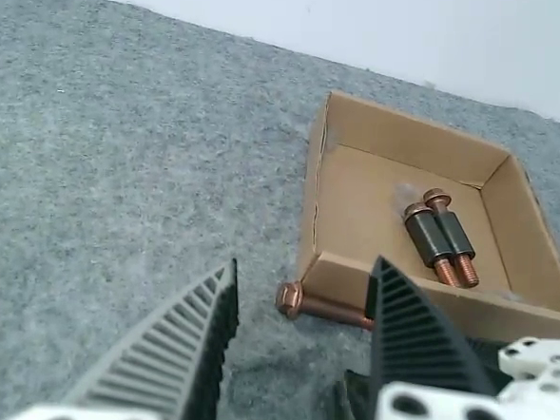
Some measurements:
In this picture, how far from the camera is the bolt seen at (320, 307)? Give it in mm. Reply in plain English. The bolt seen at (320, 307) appears at a camera distance of 222 mm.
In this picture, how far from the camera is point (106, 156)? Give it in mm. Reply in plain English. Point (106, 156) appears at a camera distance of 271 mm.
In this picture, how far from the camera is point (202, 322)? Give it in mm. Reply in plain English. Point (202, 322) appears at a camera distance of 96 mm.
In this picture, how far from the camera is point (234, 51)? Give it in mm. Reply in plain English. Point (234, 51) appears at a camera distance of 408 mm.
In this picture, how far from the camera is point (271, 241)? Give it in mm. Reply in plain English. Point (271, 241) appears at a camera distance of 256 mm.
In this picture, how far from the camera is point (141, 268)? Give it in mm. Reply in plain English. Point (141, 268) appears at a camera distance of 222 mm.
